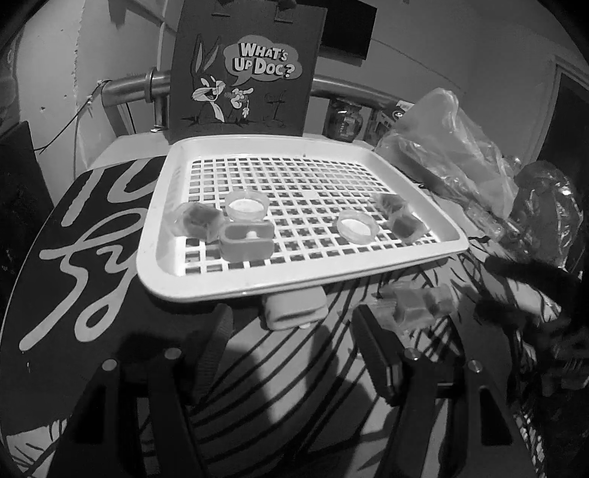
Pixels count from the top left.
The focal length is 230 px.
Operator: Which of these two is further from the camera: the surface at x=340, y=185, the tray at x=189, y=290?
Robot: Given the surface at x=340, y=185 and the tray at x=189, y=290, the farther one from the lens is the surface at x=340, y=185.
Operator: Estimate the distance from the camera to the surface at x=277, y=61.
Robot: The surface at x=277, y=61 sits 32.9 centimetres from the camera.
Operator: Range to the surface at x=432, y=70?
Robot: The picture puts the surface at x=432, y=70 at a depth of 140.5 centimetres.
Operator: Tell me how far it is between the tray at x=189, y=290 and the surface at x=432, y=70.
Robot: The real-world distance between the tray at x=189, y=290 and the surface at x=432, y=70 is approximately 241.0 centimetres.
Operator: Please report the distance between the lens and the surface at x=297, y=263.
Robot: The range from the camera to the surface at x=297, y=263 is 14.0 centimetres.
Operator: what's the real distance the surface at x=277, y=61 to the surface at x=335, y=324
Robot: Between the surface at x=277, y=61 and the surface at x=335, y=324, the distance is 42.2 centimetres.
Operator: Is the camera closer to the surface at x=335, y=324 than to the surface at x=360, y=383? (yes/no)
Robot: No.
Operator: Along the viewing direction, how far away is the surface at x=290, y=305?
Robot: The surface at x=290, y=305 is at a depth of 13.3 centimetres.
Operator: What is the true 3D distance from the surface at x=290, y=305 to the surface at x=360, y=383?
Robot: Taking depth into account, the surface at x=290, y=305 and the surface at x=360, y=383 are 6.9 centimetres apart.
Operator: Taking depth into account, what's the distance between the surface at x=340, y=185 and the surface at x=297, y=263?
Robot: The segment joining the surface at x=340, y=185 and the surface at x=297, y=263 has a length of 18.2 centimetres.
